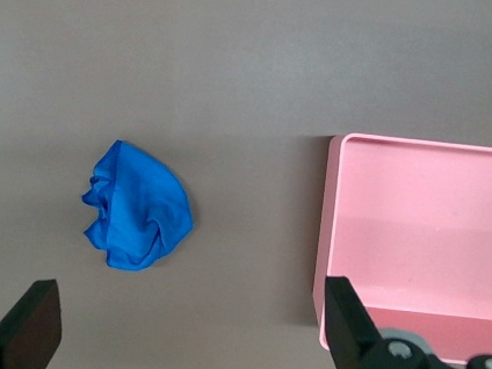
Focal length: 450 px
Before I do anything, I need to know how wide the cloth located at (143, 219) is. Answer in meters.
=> 0.145 meters
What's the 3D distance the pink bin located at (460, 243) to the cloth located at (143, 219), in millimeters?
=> 408 millimeters
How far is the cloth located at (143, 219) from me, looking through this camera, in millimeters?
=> 559 millimeters
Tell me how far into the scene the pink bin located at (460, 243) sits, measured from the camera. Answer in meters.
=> 0.577 meters
